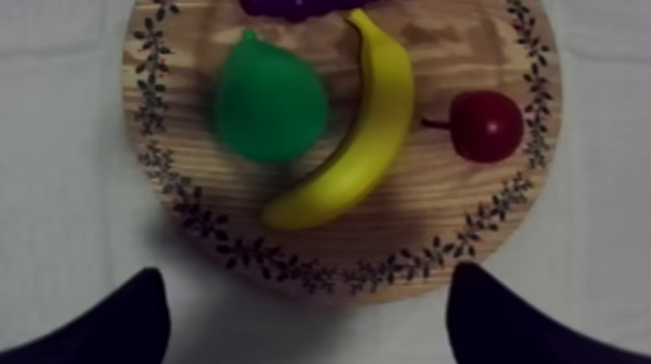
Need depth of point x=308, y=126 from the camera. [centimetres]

Its depth is about 26.7 cm.

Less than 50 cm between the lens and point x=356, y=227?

Yep

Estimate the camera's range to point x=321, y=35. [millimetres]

315 mm from the camera.

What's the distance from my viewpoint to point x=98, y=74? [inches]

11.6 in.

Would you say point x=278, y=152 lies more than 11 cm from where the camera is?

Yep

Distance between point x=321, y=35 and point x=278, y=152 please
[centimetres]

9.6 cm or so.

